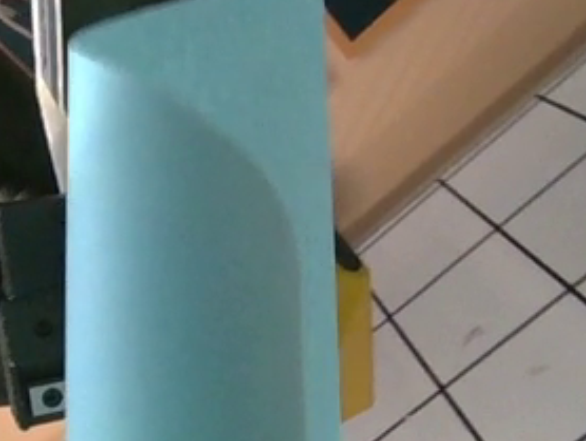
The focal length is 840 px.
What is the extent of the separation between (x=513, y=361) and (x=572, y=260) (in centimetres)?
7.9

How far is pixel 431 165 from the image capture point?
2.470 feet

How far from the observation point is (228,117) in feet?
0.217

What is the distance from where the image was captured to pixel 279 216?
0.218 ft

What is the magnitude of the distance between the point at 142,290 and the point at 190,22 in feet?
0.074

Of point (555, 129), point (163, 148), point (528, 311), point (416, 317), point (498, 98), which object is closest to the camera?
point (163, 148)

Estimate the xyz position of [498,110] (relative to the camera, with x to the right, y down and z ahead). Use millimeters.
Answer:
(169, -89, 746)

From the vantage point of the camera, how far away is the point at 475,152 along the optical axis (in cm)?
72.4

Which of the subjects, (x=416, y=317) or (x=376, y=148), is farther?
(x=376, y=148)

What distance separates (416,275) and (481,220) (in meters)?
0.062

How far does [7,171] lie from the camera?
27.5 centimetres

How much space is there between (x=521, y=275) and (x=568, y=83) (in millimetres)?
201

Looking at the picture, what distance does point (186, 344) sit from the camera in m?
0.060

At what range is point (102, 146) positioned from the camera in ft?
0.210

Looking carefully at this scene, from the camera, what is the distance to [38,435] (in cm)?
81.8

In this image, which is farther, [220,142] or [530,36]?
[530,36]

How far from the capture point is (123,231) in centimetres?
6.2

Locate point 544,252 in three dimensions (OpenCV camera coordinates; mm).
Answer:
(165, 23, 584)

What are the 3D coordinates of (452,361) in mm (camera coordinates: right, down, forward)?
(104, 94, 563)

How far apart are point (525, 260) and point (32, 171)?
396 mm

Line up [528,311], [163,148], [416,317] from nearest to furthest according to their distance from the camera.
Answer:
[163,148], [528,311], [416,317]

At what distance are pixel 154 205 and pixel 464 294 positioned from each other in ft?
1.832

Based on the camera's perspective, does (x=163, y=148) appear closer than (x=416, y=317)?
Yes
